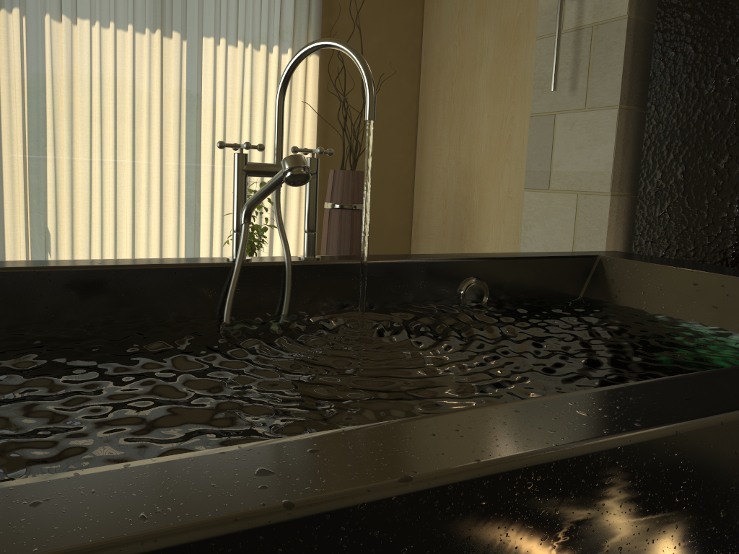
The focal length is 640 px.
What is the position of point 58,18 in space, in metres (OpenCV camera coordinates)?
(-1.46, -1.16, 2.99)

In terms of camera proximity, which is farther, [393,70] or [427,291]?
[393,70]

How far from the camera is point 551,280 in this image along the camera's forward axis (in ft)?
5.74

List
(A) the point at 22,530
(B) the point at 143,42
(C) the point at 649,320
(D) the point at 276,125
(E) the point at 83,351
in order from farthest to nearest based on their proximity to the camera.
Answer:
(B) the point at 143,42 > (C) the point at 649,320 > (D) the point at 276,125 > (E) the point at 83,351 > (A) the point at 22,530

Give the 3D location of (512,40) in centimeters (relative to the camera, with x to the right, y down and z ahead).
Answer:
(72, -115, 324)

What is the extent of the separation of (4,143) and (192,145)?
0.86m

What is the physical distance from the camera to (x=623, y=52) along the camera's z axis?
2.25m

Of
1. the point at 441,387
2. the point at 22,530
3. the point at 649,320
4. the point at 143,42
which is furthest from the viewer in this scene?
the point at 143,42

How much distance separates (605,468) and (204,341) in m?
0.81

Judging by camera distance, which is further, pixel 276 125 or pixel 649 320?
pixel 649 320

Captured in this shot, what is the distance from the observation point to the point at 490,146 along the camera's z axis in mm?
3414

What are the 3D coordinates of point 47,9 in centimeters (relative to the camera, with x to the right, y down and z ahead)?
(-150, -120, 298)

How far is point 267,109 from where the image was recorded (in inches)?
139

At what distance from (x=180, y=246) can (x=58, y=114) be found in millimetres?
858

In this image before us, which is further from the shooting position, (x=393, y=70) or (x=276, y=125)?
(x=393, y=70)

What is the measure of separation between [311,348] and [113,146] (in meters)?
2.51

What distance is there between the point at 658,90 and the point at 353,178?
4.49 ft

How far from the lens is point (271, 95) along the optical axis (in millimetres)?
3540

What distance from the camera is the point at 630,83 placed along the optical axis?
2.29 meters

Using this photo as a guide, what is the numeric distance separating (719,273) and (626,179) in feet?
2.95

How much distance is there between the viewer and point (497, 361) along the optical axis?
110cm

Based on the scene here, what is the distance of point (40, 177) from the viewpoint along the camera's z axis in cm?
306

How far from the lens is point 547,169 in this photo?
2.60 metres
